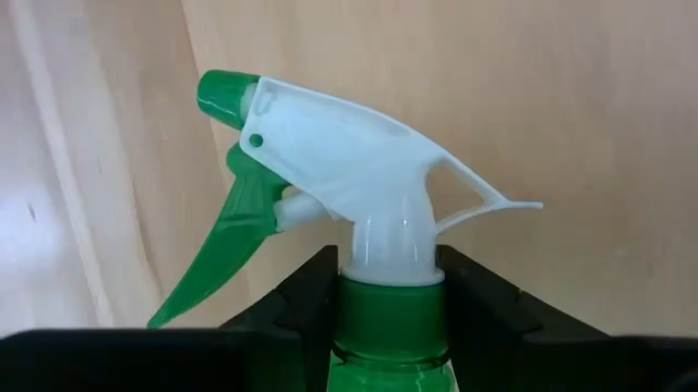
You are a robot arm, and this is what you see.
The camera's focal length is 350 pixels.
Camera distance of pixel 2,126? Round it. 18 cm.
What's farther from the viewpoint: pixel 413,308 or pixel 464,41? Pixel 464,41.
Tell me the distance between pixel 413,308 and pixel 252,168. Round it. 6 cm.
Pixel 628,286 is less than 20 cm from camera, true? Yes.
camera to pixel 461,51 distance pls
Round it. 11 cm.
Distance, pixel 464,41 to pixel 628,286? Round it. 9 cm.
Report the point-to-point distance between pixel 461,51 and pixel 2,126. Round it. 22 cm.
